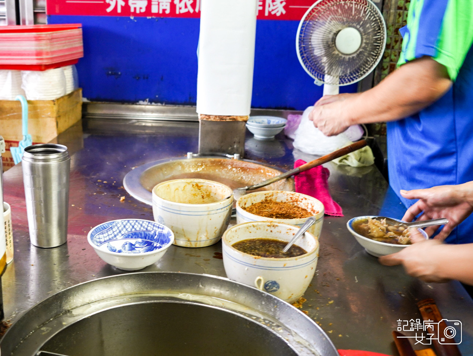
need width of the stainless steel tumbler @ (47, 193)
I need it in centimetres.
8 centimetres

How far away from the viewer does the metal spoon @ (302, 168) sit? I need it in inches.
61 inches

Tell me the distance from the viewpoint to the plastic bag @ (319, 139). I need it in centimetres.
203 centimetres

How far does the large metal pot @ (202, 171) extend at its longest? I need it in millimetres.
428 millimetres

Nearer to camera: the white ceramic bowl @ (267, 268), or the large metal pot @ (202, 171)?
the white ceramic bowl

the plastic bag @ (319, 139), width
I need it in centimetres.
19 centimetres

